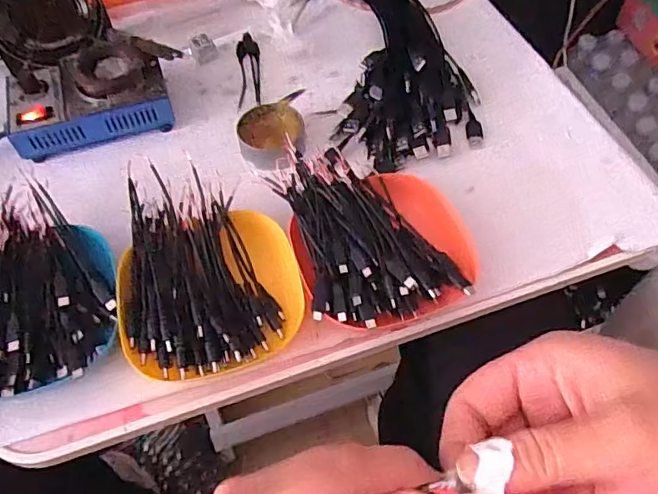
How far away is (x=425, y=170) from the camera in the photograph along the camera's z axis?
51.7 centimetres

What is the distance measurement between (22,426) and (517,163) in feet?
1.538

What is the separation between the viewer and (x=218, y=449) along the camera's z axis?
82.0 centimetres

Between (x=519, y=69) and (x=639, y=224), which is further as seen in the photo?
(x=519, y=69)

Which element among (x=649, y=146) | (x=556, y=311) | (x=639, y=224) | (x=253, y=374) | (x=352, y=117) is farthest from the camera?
(x=649, y=146)

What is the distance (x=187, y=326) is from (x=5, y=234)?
6.91 inches

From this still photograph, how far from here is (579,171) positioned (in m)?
0.512

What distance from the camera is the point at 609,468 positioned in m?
0.188

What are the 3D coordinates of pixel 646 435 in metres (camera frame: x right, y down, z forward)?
(0.106, 0.063, 0.183)

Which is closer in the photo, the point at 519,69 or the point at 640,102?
the point at 519,69

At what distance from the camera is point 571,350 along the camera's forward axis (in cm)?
21.5

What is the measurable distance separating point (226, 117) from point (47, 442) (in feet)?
1.104

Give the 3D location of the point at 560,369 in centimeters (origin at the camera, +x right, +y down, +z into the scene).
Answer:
(9.0, 4.8, 21.4)

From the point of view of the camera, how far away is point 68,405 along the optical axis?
39.3 cm

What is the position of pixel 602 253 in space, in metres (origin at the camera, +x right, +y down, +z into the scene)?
(0.230, 0.005, 0.462)

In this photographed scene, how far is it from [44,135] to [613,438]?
1.699 feet

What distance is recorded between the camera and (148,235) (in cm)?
44.7

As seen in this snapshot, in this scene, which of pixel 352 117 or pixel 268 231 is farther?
pixel 352 117

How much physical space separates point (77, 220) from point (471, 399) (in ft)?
1.204

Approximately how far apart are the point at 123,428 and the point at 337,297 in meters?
0.180

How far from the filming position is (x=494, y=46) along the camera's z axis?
0.615 meters

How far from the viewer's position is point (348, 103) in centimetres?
54.8

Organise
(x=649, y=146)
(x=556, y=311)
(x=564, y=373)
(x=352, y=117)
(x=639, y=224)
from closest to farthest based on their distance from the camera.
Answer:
(x=564, y=373)
(x=639, y=224)
(x=352, y=117)
(x=556, y=311)
(x=649, y=146)
